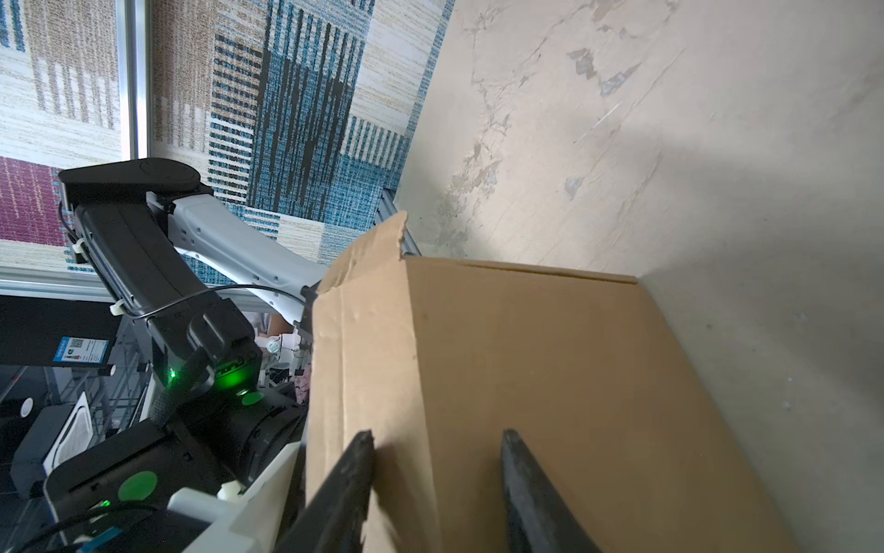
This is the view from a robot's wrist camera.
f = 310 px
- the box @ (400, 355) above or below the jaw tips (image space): above
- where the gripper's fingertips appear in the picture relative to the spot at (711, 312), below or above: below
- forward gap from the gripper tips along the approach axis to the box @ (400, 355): 1.2 cm
